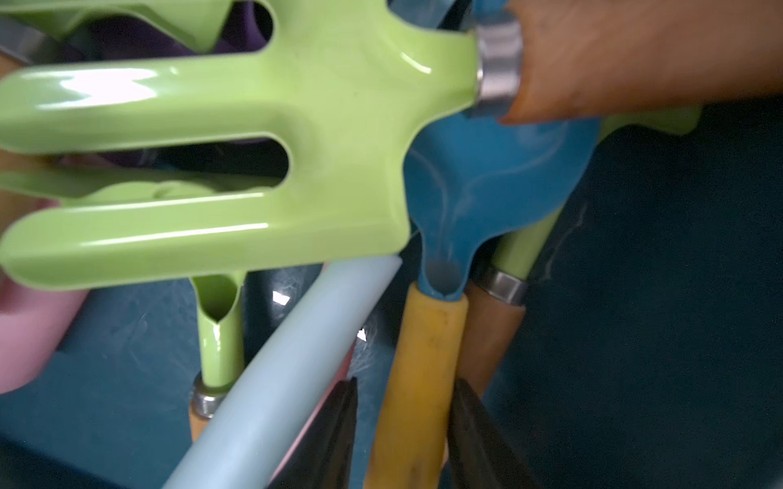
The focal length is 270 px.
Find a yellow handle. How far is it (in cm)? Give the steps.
Position in the image: (428, 331)
Endpoints: (387, 385), (451, 399)
Apparent size = √((451 − 387)² + (399 − 385)²) = 66 px
True size ≈ 1.9 cm
Depth = focal length × true size / apparent size = 270 × 1.9 / 66 = 7.8 cm
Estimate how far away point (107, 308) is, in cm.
10.9
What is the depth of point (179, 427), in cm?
12.5
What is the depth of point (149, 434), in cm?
12.5
